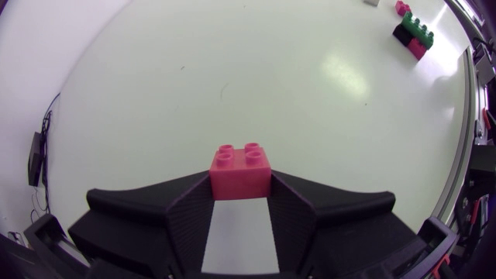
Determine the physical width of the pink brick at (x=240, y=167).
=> Roughly 3.3 centimetres
